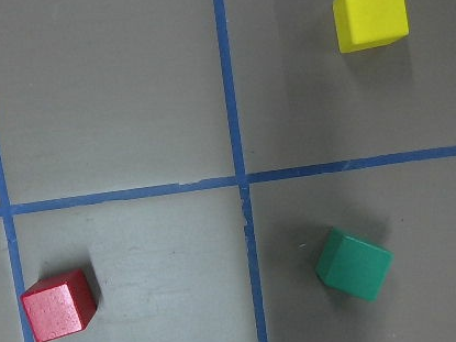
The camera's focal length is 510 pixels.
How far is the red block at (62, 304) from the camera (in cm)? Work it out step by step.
Actual span: about 6.2 cm
Opposite edges: (28, 315), (91, 296)
Span in pixels = sqrt((91 - 28)^2 + (315 - 296)^2) = 66 px
Depth = focal length * actual span / span in pixels = 510 * 6.2 / 66 = 47.9 cm
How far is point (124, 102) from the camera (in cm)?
49.9
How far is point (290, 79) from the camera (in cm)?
49.3
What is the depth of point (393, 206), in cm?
50.6
